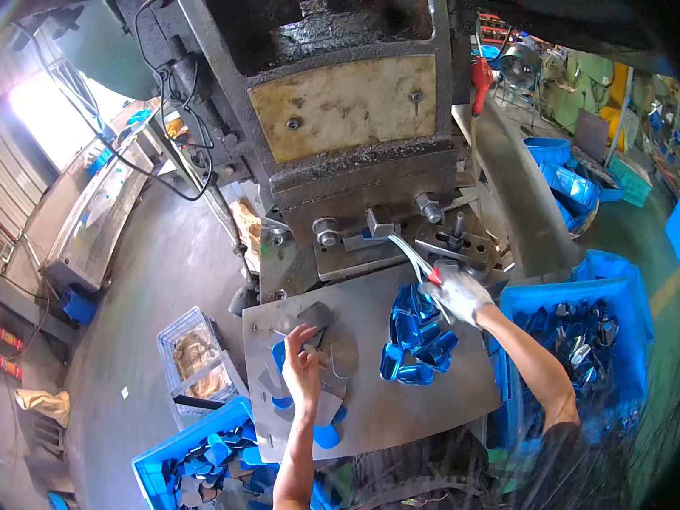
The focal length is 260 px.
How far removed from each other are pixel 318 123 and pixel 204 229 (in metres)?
2.190

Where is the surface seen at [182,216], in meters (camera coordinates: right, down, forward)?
(-1.577, -0.400, 2.295)

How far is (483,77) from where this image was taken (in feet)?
1.027

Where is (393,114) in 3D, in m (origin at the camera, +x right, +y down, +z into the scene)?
(0.063, -0.160, 0.265)

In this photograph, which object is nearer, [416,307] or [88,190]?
[416,307]

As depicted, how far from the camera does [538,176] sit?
121.0 cm

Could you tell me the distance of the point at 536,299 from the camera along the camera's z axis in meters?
0.468

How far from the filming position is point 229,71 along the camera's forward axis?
19.1 cm

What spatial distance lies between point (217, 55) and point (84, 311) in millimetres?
3046

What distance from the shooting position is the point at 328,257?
566 millimetres

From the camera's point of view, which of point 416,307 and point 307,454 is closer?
point 307,454

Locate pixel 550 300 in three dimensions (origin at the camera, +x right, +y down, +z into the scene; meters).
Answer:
(0.492, 0.098, 0.456)

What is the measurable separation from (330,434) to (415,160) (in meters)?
0.458

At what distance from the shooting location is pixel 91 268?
5.603 ft

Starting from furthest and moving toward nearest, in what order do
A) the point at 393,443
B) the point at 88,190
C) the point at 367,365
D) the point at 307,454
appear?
1. the point at 88,190
2. the point at 367,365
3. the point at 393,443
4. the point at 307,454

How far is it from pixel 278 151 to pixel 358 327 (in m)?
0.356

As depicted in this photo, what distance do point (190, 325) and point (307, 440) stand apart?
4.783 feet

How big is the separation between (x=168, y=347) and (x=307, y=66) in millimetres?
1754

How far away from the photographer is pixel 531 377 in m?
0.265

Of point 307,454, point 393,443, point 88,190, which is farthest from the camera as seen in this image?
point 88,190

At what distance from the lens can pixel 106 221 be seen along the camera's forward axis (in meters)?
1.991

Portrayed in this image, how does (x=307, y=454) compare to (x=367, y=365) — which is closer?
(x=307, y=454)

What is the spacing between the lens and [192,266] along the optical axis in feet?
6.035
